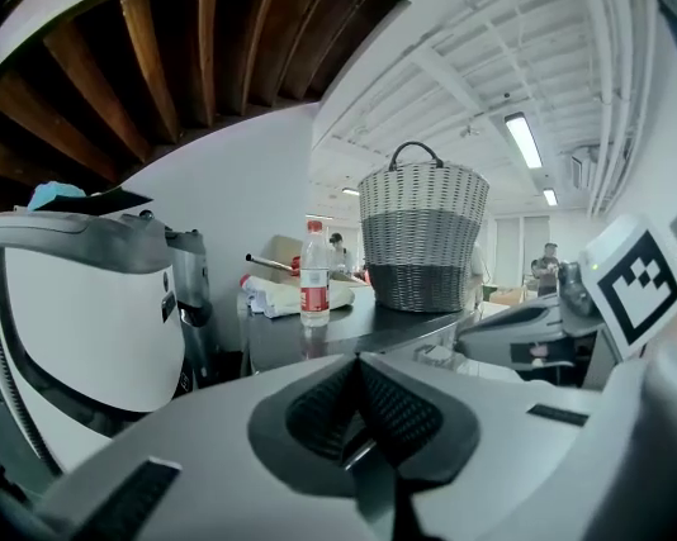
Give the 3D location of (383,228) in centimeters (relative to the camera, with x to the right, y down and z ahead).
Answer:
(12.9, -12.0, 52.8)

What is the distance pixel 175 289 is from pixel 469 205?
4.200ft

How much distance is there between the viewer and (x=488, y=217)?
4.25m

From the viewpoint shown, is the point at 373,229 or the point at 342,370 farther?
the point at 373,229

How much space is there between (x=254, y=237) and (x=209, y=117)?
3.296 feet

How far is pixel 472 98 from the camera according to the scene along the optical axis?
1047mm

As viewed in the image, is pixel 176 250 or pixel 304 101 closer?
pixel 176 250

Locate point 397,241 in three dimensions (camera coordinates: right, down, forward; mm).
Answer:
(163, -80, 507)

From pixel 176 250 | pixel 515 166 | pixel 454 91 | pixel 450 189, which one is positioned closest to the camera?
pixel 450 189

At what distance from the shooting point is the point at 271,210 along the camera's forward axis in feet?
5.17

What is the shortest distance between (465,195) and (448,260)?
0.19m

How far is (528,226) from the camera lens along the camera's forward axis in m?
3.56

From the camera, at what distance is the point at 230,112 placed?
1.14 metres

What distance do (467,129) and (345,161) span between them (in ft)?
6.53

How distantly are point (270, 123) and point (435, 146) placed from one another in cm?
216.6

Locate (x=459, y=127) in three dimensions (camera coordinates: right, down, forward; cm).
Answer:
(142.4, -170.1, 165.1)

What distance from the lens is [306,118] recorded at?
154.0 cm

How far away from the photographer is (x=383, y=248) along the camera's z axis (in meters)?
0.54

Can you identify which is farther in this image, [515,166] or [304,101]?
[515,166]

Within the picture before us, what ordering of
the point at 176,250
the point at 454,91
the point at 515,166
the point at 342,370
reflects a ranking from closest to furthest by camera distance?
the point at 342,370, the point at 176,250, the point at 454,91, the point at 515,166

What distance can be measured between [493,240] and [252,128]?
225.32 inches

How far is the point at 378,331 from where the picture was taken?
38.9 cm

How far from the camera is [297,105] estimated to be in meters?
1.42
